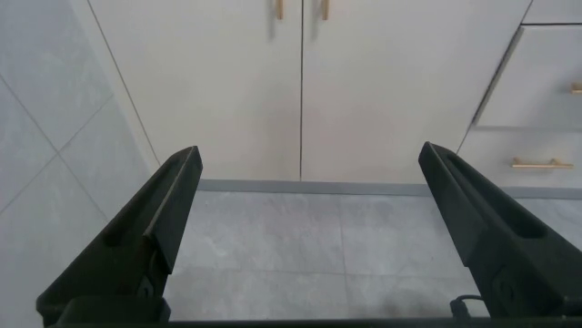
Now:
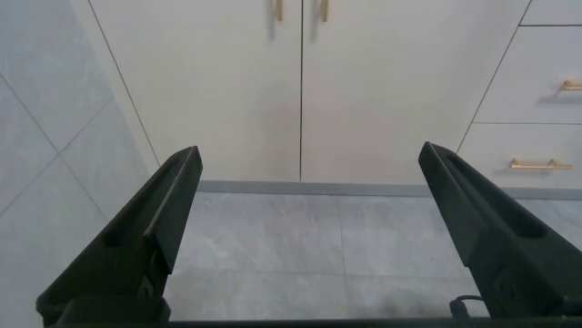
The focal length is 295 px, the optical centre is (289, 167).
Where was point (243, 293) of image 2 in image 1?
[243, 293]
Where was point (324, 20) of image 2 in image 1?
[324, 18]
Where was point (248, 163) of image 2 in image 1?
[248, 162]
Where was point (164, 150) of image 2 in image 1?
[164, 151]
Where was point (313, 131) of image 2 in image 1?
[313, 130]
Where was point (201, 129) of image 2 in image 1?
[201, 129]
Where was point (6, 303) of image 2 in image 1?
[6, 304]
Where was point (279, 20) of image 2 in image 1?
[279, 19]
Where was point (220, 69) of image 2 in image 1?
[220, 68]
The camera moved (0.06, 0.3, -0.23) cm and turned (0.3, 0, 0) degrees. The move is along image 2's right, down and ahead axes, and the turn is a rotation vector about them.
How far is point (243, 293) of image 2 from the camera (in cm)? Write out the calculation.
Same point in image 1: (243, 293)
Lens distortion: small
With the camera's turn undone = (243, 293) rotated by (-0.3, 0, 0) degrees = (243, 295)
Parallax in y = 295 − 293 = 2 px, too small to triangulate
Depth ≈ 74.8 cm
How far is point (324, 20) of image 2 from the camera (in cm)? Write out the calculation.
Same point in image 1: (324, 18)
Lens distortion: small
With the camera's turn undone = (324, 18) rotated by (-0.3, 0, 0) degrees = (324, 20)
Parallax in x = 324 − 324 = 0 px, too small to triangulate
Depth ≈ 53.8 cm
